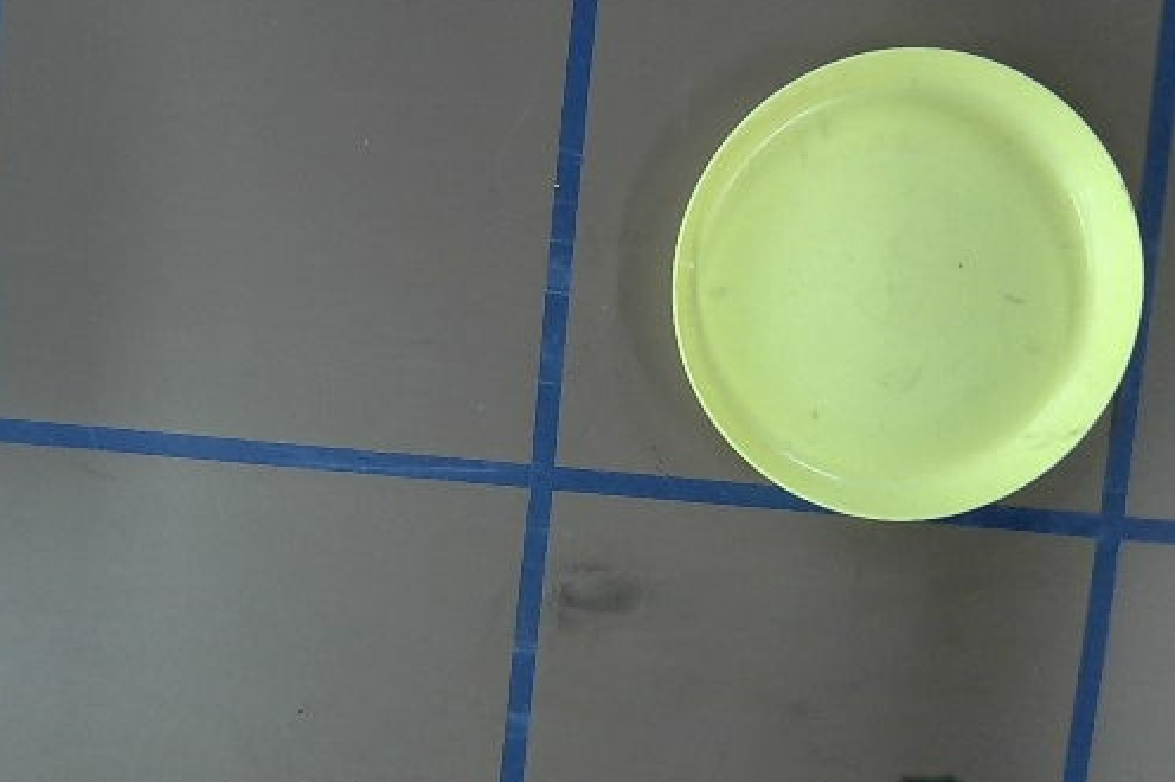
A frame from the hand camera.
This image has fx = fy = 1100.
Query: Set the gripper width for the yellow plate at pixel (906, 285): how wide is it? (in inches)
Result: 7.3 inches.
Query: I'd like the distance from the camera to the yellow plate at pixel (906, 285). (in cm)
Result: 44.6 centimeters.
